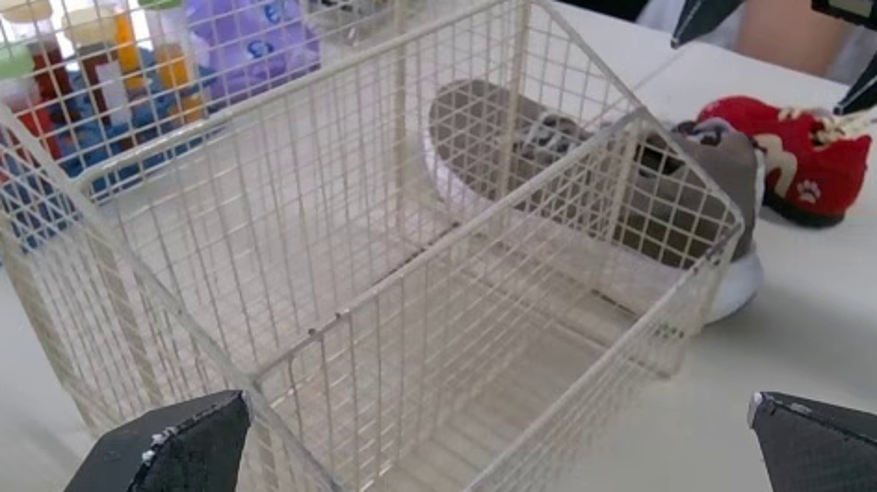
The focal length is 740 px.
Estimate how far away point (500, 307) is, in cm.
45.2
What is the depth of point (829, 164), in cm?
51.0
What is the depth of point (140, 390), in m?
0.290
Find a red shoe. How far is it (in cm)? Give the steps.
Pixel: (818, 151)
Endpoints: (770, 207), (788, 111)
Apparent span = √((788 - 770)² + (207 - 111)²) = 98 px
Physical span ≈ 7.3 cm
Distance = focal length × physical span / apparent span = 740 × 7.3 / 98 = 55.1 cm
